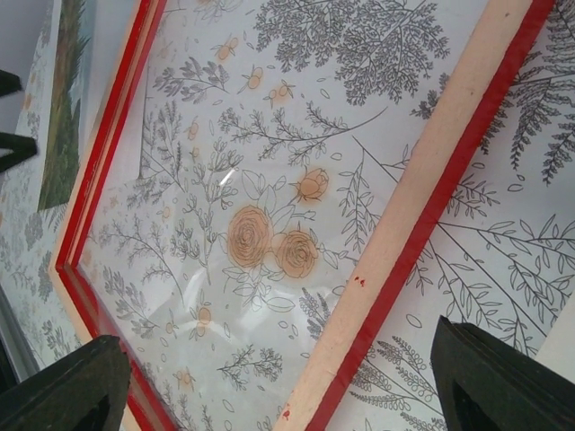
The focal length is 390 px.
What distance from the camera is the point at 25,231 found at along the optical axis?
53.2 cm

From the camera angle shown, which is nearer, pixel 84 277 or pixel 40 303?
pixel 84 277

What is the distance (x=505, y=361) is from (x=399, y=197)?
0.096m

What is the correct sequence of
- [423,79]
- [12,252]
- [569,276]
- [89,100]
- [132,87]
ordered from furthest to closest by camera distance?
[12,252] > [89,100] > [132,87] > [423,79] > [569,276]

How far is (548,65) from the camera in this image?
0.151 metres

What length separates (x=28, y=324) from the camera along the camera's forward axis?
477mm

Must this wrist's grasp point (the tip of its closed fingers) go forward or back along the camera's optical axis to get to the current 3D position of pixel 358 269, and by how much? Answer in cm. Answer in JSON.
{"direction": "forward", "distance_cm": 7.4}

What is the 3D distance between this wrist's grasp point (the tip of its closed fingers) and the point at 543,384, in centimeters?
5.4

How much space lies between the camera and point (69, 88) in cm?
48.7

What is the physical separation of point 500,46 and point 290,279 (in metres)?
0.145

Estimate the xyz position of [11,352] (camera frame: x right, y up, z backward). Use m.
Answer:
(-0.366, -0.182, -0.491)

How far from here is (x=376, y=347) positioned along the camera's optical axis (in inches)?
7.08

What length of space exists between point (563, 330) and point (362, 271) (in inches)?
2.84

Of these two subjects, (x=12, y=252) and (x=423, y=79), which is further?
(x=12, y=252)

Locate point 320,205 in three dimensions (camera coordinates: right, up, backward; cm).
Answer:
(1.8, 0.6, -21.1)

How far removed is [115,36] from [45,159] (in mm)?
211

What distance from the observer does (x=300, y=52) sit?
0.775 feet

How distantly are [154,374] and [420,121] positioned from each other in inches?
10.06

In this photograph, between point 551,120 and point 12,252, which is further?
point 12,252

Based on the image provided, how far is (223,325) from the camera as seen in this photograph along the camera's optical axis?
247 millimetres

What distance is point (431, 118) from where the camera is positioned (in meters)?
0.158

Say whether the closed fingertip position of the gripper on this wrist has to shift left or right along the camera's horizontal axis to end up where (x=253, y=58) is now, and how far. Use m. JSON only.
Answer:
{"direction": "left", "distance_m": 0.021}

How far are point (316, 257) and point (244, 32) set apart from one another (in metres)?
0.171

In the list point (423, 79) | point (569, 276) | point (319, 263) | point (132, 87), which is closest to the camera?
point (569, 276)

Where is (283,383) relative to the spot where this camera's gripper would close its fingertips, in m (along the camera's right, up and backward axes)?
(-0.001, -0.058, -0.116)

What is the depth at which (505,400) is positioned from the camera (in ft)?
0.234

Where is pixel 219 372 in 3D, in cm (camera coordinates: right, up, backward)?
(-4.3, -10.0, -24.3)
